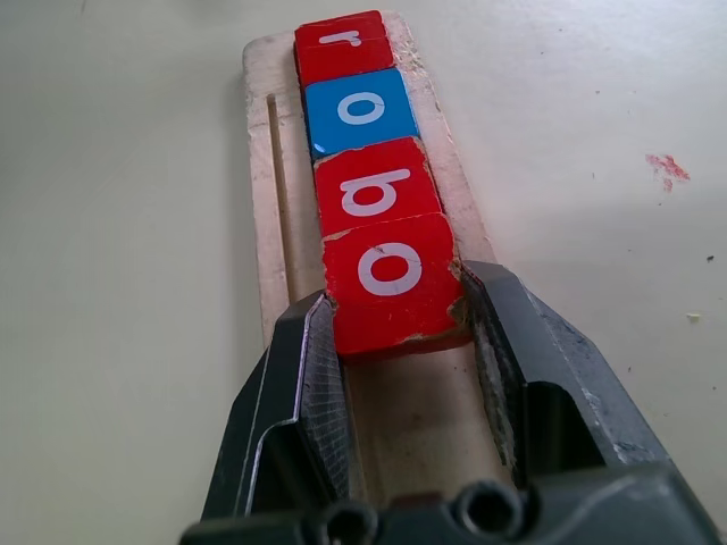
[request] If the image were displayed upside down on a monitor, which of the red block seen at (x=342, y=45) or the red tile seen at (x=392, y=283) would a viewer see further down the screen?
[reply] The red block
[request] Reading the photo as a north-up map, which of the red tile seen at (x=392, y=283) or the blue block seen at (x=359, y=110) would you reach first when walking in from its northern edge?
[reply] The blue block
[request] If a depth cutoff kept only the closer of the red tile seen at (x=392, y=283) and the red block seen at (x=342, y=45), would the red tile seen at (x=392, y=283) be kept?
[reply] Yes
